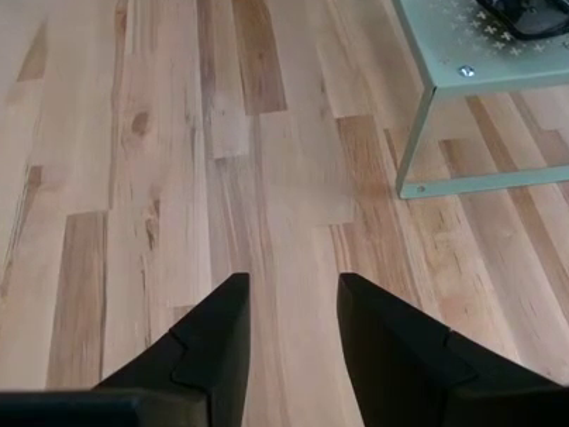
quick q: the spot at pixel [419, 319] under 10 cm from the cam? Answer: yep
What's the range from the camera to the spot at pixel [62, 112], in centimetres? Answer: roughly 47.0 cm
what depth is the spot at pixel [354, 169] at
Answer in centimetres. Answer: roughly 42.5 cm
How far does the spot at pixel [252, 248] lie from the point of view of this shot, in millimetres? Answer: roughly 387 mm
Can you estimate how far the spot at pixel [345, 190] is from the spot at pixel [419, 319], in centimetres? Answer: roughly 33.8 cm
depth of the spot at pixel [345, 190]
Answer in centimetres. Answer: roughly 41.4 cm
